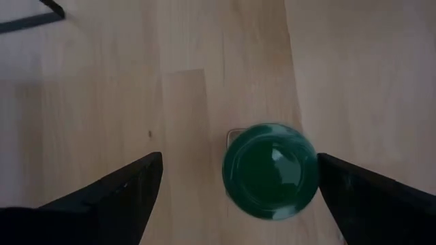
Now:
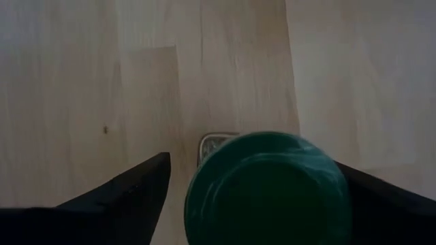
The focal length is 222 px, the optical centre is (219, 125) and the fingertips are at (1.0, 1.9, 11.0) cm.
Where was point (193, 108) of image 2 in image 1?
[218, 113]
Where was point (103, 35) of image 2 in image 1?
[149, 61]
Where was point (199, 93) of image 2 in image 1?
[222, 102]
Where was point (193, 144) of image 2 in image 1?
[219, 139]
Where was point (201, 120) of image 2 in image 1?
[225, 121]
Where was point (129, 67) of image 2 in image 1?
[167, 85]
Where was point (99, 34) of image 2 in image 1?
[146, 61]
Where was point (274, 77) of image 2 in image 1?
[281, 89]
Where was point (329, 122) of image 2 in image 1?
[328, 124]
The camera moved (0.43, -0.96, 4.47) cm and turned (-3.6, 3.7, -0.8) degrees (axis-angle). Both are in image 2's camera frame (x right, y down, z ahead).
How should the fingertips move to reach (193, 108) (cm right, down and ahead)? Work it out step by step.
Same point in image 1: (218, 113)
Lens distortion: small, but the parallax is too slight for a reliable depth
Estimated depth ≈ 16.4 cm
Right of the camera = (x - centre x) * depth / focal length = (193 - 219) * 16.4 / 222 = -1.9 cm
Down from the camera = (y - centre y) * depth / focal length = (108 - 125) * 16.4 / 222 = -1.3 cm
Offset = (right, down, depth) - fingertips = (-1.9, -1.3, 16.4) - (1.0, 1.9, 11.0) = (-2.9, -3.2, 5.4) cm
Between the fingers? no
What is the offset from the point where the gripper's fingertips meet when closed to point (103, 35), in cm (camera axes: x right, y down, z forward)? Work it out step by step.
Same point in image 1: (149, 61)
Lens distortion: small
Without the rotation = (149, 61) rotated by (3.6, -3.7, 0.8) degrees = (132, 43)
Shift in x = 132 - 103 = 29 px
Pixels from centre = 132 - 219 = -87 px
Depth = (focal length * move right - pixels from centre * move ahead) / shift = (222 * 0.43 - (-87) * 4.47) / 29 = (95.46 - (-388.89)) / 29 = 484.35 / 29 = 16.7 cm
Right of the camera = (x - centre x) * depth / focal length = (103 - 219) * 16.7 / 222 = -8.7 cm
Down from the camera = (y - centre y) * depth / focal length = (35 - 125) * 16.7 / 222 = -6.8 cm
Offset = (right, down, depth) - fingertips = (-8.7, -6.8, 16.7) - (1.0, 1.9, 11.0) = (-9.7, -8.7, 5.7) cm
Between the fingers? no
